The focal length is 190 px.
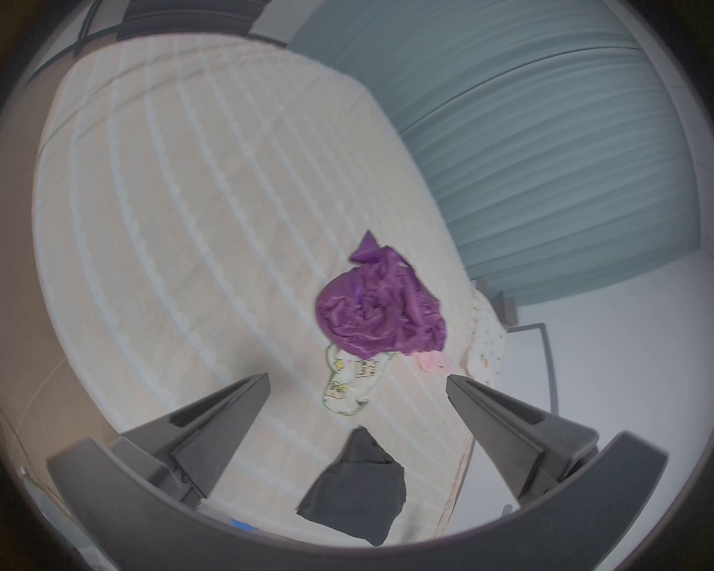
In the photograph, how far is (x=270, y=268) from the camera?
293 millimetres

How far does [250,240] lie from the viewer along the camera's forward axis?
0.908 ft

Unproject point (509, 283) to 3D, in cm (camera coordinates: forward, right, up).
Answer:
(138.2, 131.1, 1.8)

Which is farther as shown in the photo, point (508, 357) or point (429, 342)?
point (508, 357)

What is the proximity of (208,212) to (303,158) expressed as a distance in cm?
26.0

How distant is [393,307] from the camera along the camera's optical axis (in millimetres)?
360

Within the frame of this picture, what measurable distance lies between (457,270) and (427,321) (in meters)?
0.79

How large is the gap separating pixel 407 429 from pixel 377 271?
432mm

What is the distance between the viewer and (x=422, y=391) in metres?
0.52

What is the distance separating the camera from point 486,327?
98.2cm

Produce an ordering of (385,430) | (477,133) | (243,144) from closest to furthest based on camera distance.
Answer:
(243,144)
(385,430)
(477,133)

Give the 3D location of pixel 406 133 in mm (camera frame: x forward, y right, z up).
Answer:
(1174, 374, 1128)

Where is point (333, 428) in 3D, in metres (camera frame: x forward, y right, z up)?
(0.301, -0.041, -0.259)

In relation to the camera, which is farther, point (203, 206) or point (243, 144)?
point (243, 144)

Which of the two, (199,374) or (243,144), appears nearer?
(199,374)

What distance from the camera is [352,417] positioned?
33.6 cm

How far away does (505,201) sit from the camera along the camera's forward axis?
107.4 centimetres

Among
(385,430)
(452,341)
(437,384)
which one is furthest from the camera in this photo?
(452,341)

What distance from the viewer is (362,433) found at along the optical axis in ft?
1.07

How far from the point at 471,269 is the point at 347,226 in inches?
57.57

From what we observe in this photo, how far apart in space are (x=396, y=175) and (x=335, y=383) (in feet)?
2.59

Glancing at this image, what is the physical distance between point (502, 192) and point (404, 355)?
4.396ft

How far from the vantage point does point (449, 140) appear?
1.06 m
